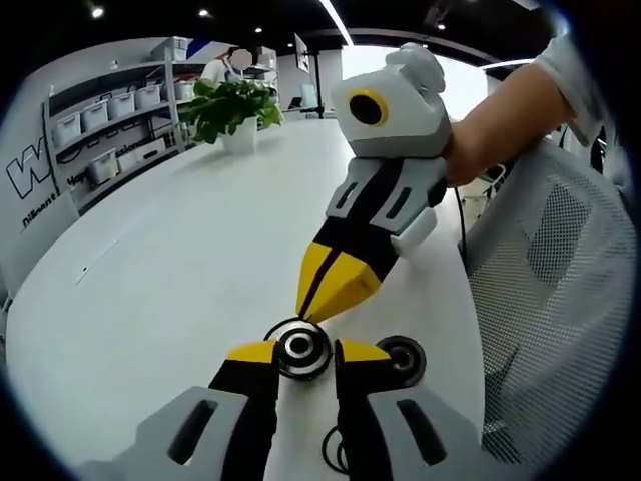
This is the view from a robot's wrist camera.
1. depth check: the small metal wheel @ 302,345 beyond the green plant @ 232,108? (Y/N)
N
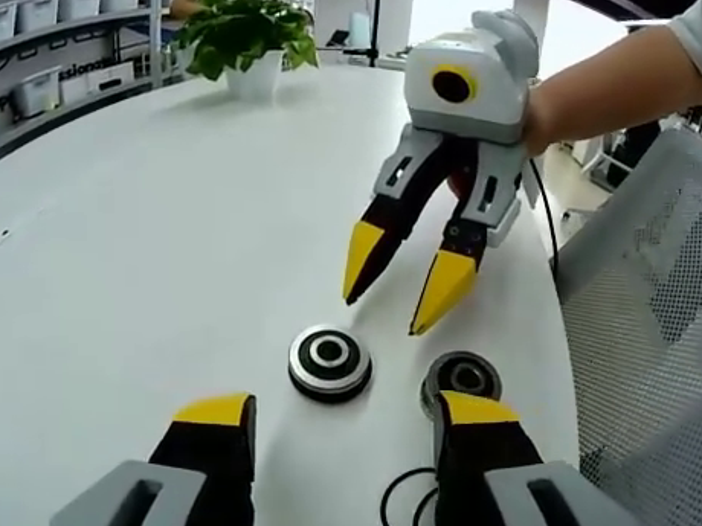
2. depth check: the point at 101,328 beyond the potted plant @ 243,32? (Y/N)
N
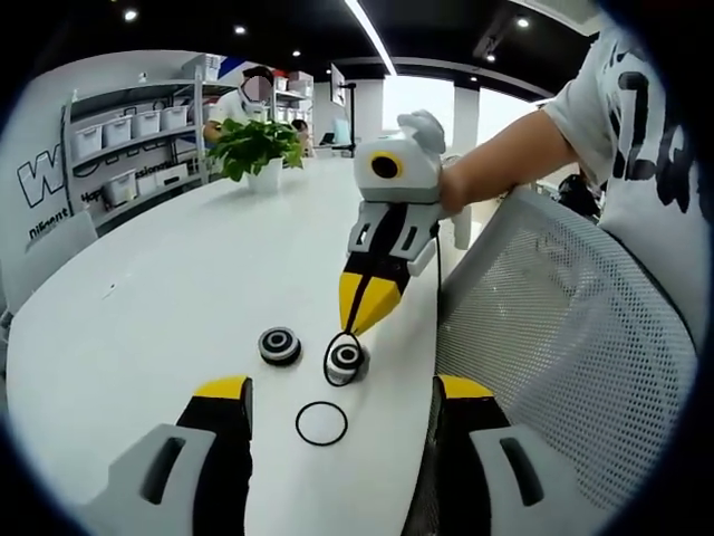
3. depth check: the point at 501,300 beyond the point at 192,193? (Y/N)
N
